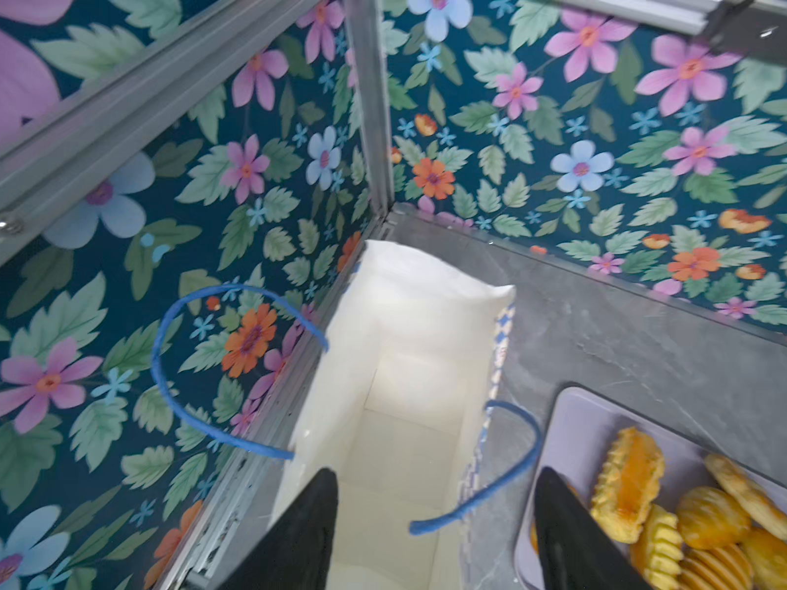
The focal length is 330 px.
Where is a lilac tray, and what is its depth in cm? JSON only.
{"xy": [586, 423], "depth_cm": 52.1}
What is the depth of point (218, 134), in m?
0.34
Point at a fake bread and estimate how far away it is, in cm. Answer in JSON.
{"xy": [632, 470], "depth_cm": 45.0}
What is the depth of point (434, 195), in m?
0.69
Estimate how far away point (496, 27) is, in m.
0.43
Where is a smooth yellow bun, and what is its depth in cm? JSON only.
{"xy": [714, 519], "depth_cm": 41.6}
